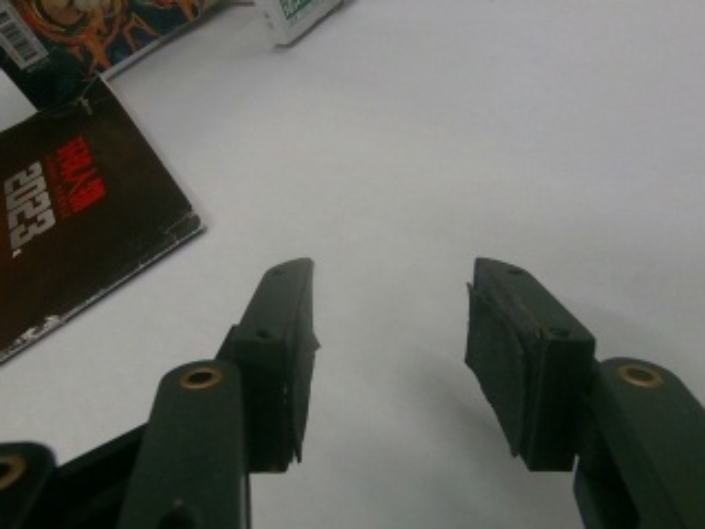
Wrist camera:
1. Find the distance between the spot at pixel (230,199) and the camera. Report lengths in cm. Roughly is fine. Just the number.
21
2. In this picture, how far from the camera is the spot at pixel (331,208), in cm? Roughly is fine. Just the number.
18
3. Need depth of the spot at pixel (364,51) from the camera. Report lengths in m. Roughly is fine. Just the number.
0.26
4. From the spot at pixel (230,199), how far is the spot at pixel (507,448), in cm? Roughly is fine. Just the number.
15
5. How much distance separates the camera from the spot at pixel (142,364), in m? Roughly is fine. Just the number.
0.16
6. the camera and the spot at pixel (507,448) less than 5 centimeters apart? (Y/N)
N
